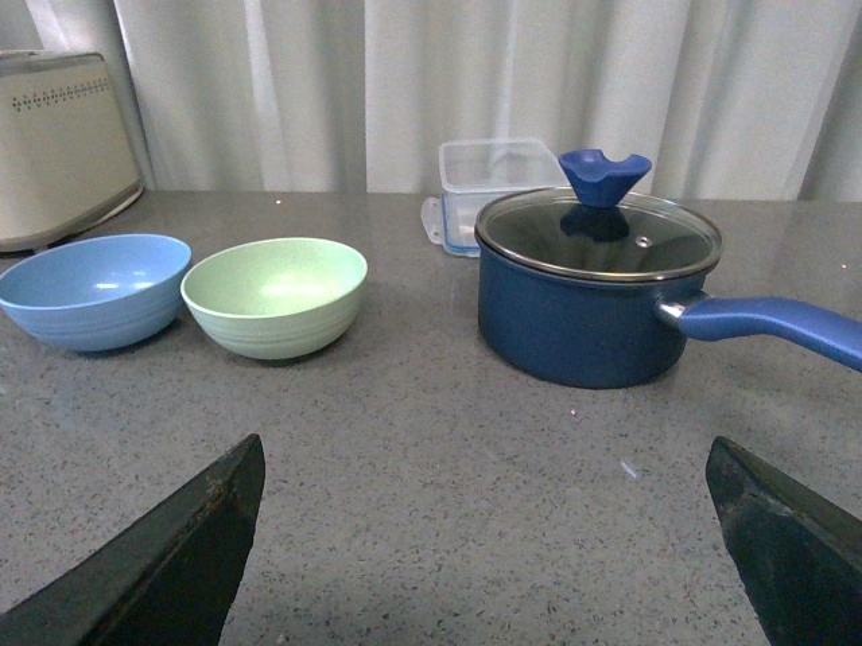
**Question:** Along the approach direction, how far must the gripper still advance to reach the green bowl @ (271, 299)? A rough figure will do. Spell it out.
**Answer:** Thirty-two centimetres.

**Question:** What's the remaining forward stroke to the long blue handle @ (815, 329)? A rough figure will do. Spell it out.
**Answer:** Fourteen centimetres.

